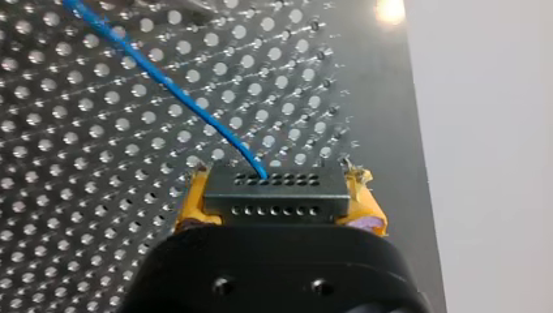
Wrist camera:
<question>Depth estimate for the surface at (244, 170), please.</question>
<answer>The surface at (244, 170) sits about 0.126 m away.</answer>
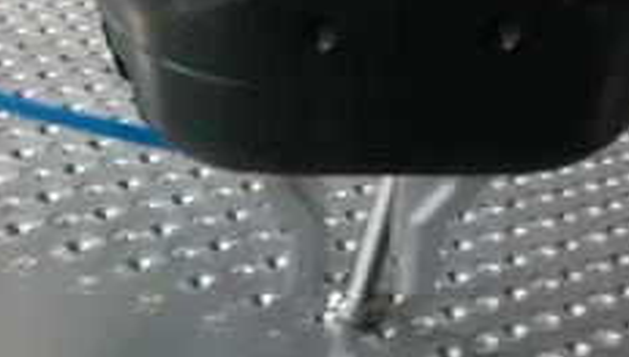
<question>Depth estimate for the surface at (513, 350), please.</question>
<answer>The surface at (513, 350) sits about 0.256 m away.</answer>
